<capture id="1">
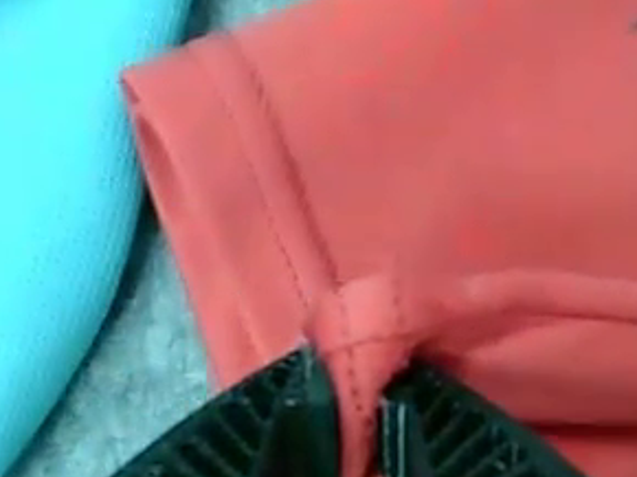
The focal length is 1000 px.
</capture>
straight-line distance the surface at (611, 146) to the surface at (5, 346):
11 centimetres
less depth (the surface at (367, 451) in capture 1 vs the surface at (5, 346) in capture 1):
the surface at (367, 451) in capture 1
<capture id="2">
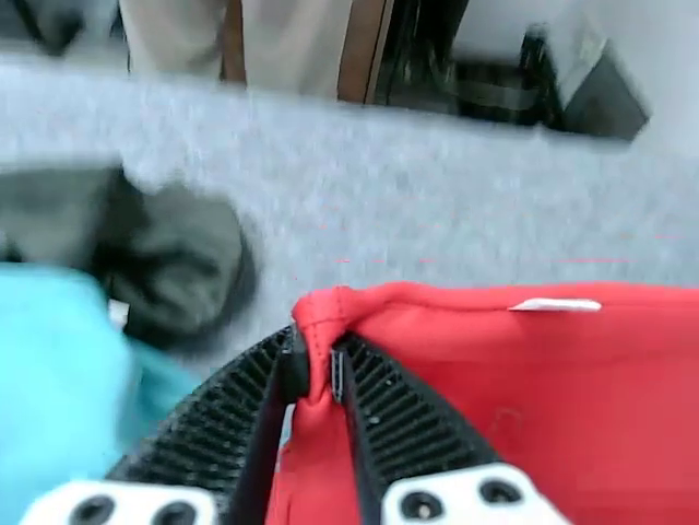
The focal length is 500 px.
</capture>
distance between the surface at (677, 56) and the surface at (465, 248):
70 centimetres
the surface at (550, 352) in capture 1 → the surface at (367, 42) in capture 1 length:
7 centimetres
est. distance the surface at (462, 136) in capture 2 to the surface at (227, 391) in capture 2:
32 centimetres
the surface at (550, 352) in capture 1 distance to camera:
13 centimetres
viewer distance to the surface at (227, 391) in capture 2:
11 centimetres
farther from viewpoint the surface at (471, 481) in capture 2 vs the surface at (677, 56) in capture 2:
the surface at (677, 56) in capture 2
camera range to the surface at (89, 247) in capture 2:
24 centimetres
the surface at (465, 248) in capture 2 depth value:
32 centimetres
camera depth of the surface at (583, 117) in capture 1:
16 centimetres
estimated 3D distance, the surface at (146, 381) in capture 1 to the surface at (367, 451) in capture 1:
7 centimetres
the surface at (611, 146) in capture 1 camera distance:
16 centimetres
